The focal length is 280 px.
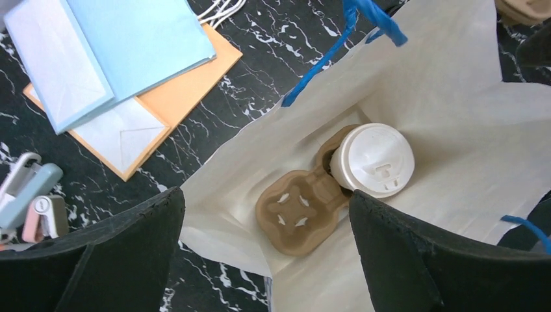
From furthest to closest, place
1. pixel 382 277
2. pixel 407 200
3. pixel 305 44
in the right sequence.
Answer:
pixel 305 44 → pixel 407 200 → pixel 382 277

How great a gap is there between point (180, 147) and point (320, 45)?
280 millimetres

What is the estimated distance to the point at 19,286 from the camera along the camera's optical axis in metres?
0.05

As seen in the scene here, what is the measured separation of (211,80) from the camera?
1.441 feet

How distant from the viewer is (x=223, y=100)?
44.3 centimetres

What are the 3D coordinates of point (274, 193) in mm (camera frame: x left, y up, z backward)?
(-6, -51, -413)

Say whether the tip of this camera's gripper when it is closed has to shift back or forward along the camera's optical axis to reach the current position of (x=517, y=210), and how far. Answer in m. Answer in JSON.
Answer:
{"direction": "forward", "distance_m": 0.049}

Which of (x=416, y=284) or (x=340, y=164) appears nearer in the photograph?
(x=416, y=284)

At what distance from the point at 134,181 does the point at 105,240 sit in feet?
1.26

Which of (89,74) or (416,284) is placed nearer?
(416,284)

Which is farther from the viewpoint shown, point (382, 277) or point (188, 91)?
point (188, 91)

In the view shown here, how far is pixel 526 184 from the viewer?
0.20 m

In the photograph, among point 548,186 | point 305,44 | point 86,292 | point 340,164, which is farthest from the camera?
point 305,44

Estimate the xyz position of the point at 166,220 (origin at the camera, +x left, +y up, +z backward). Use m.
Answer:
(0.043, -0.025, -0.115)

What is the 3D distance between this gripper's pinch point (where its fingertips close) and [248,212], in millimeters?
292

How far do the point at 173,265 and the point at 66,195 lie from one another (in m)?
0.19

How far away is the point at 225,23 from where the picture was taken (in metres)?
0.45

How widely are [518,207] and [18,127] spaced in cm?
60.6

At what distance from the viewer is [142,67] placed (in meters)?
0.42

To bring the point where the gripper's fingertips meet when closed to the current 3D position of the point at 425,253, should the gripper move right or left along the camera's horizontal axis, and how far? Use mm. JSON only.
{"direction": "right", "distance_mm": 43}

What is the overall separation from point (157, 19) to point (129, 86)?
0.12 meters

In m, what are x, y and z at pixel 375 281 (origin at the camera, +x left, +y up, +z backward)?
(-0.039, -0.046, -0.105)

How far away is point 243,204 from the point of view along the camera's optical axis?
17.00 inches

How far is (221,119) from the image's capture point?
0.44 metres

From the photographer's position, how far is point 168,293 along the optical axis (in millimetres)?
412

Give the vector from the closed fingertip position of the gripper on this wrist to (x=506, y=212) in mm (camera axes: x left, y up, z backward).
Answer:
(-175, -22, -54)

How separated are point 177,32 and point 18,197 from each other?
0.33 m
